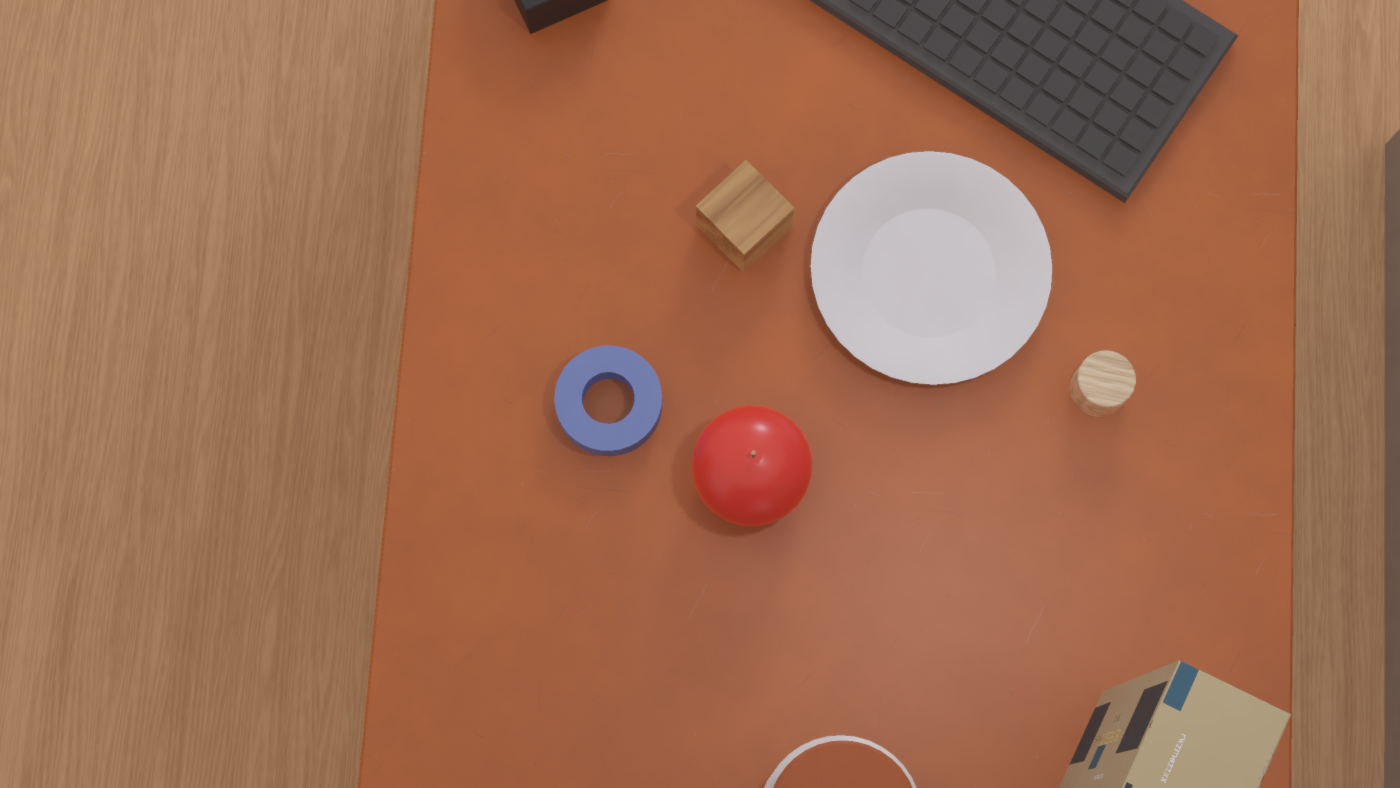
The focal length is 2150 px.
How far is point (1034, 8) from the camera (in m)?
1.35
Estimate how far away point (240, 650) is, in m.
1.95
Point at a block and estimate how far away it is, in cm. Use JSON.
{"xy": [744, 216], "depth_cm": 129.9}
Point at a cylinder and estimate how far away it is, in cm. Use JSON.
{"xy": [1102, 383], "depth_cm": 128.9}
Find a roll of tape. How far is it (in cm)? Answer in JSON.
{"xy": [602, 369], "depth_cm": 130.4}
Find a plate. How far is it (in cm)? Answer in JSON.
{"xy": [931, 267], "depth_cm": 133.2}
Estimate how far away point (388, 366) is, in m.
2.00
